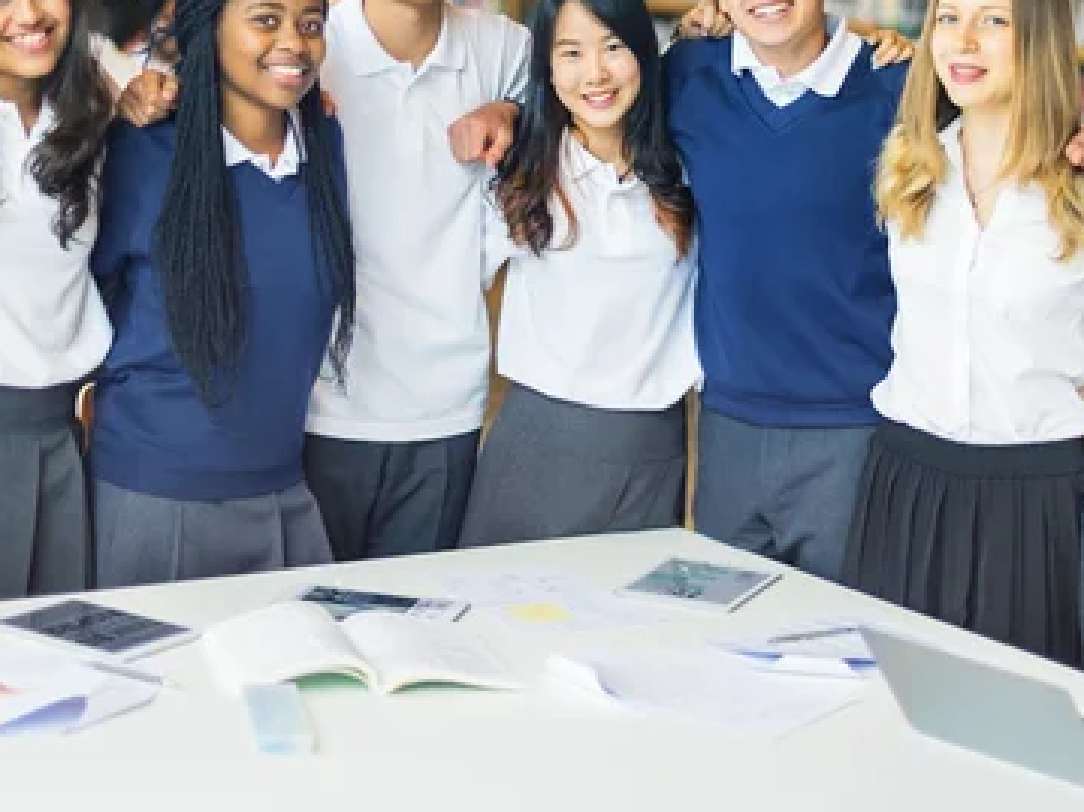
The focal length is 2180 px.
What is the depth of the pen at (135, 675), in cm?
226.2
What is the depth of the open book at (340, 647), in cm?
232.2
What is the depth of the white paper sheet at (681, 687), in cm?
232.8
